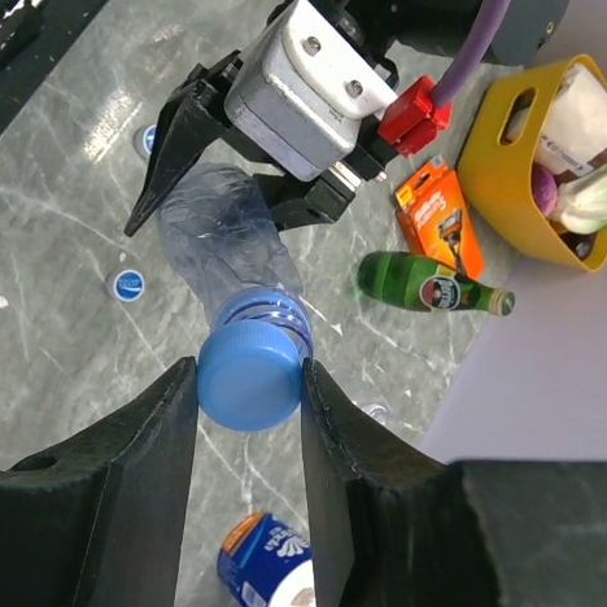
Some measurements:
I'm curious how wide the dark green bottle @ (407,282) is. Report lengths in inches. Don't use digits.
two inches

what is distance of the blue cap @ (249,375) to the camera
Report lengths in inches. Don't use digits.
six inches

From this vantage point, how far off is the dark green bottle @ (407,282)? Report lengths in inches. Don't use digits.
twenty-three inches

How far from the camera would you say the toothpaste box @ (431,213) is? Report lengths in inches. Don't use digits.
twenty-six inches

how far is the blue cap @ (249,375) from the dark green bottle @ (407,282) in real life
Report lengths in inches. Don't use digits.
nineteen inches

